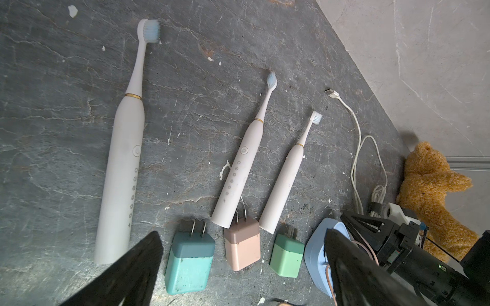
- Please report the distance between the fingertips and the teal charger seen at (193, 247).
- 107mm
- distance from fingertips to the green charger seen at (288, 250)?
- 182mm
